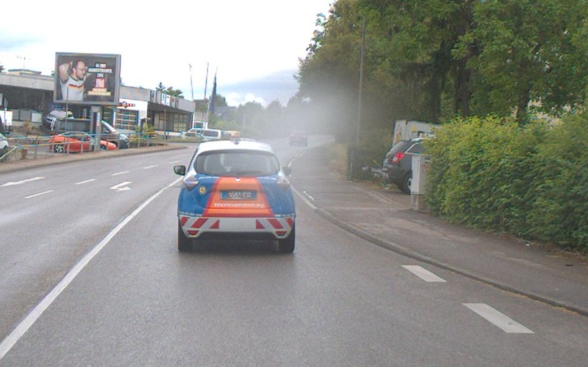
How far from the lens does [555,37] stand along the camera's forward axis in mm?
36022

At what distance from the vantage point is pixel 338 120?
61554 mm

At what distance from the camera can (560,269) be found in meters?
12.6

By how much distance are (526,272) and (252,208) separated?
12.1 ft

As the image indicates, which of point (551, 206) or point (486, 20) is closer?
point (551, 206)

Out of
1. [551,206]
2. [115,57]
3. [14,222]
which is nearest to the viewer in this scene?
[551,206]

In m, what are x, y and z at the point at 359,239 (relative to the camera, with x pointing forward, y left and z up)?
(16.62, -1.06, -0.86)

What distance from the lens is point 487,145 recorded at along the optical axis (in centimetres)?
1774

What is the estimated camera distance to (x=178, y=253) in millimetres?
13947

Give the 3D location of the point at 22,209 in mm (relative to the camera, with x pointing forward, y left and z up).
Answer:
(20490, 5558, -513)

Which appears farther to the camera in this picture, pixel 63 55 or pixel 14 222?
pixel 63 55

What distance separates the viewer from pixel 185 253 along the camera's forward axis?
13.9 m

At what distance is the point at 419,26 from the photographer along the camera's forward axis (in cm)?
3779

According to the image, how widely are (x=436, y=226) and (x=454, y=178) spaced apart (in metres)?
2.16

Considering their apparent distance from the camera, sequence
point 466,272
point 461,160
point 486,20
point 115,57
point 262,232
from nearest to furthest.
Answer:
point 466,272 < point 262,232 < point 461,160 < point 486,20 < point 115,57

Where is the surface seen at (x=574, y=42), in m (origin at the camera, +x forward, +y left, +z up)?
(31.90, -8.70, 4.20)

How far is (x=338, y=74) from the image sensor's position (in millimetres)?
64843

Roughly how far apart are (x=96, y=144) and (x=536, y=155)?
143 ft

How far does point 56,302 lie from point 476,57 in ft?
112

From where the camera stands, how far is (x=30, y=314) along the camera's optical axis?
900cm

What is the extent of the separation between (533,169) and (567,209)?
134 centimetres

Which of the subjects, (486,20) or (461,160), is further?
(486,20)

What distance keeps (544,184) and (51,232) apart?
785 centimetres
